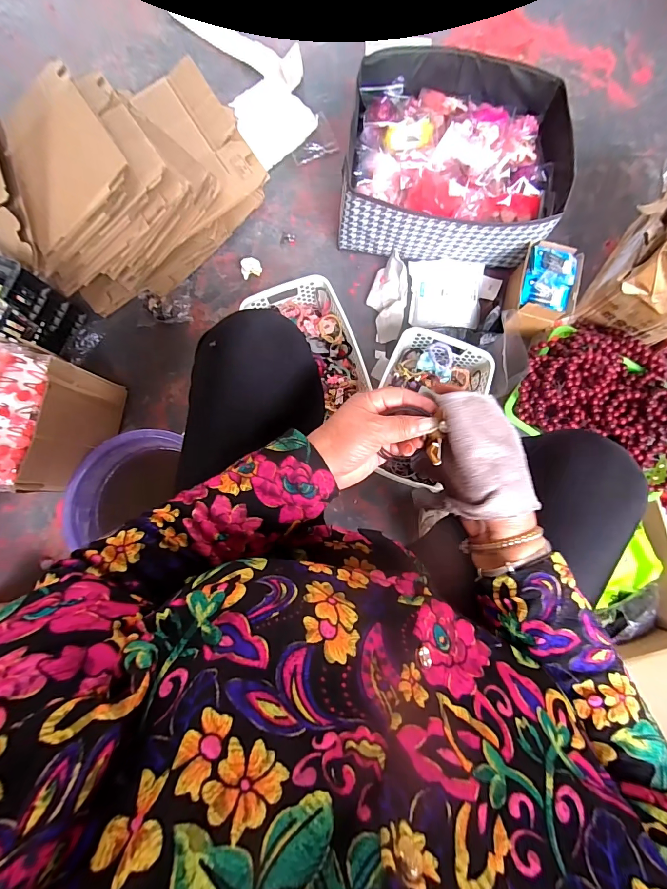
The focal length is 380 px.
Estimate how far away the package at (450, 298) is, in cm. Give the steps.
Opposite edges: (409, 275), (484, 275)
Real span ≈ 16.2 cm
Span in pixels = 484 - 409 = 75 px
Depth = focal length * real span / span in pixels = 380 * 16.2 / 75 = 82.1 cm
